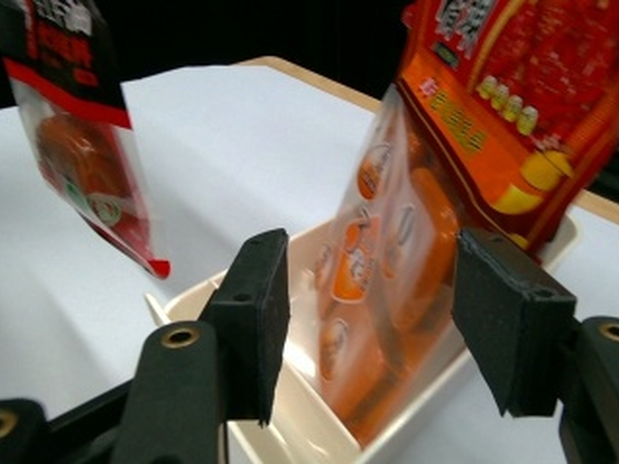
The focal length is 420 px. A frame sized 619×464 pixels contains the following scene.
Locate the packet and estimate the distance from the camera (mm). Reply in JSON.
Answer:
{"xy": [82, 145], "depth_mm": 195}

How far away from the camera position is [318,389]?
0.842ft

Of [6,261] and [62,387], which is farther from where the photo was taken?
[6,261]

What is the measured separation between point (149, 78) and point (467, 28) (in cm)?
56.1

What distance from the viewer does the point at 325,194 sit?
423mm

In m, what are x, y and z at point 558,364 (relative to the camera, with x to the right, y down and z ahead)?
(0.043, 0.023, 0.069)

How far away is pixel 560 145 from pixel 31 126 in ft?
0.771

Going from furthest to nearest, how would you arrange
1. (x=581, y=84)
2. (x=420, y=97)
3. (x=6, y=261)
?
(x=6, y=261) > (x=420, y=97) > (x=581, y=84)

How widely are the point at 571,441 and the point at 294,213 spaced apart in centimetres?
34.3

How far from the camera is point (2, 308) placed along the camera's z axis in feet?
1.019

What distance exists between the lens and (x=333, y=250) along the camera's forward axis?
271 mm

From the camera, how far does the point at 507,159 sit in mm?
133

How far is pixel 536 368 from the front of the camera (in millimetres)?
70

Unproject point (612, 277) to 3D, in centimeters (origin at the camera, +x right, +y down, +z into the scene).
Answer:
(25.8, 3.9, 34.0)

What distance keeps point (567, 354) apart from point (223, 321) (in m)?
0.057

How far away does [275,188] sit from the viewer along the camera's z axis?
1.409ft

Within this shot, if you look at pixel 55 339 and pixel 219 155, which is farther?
pixel 219 155

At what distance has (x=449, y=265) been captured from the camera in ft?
0.485
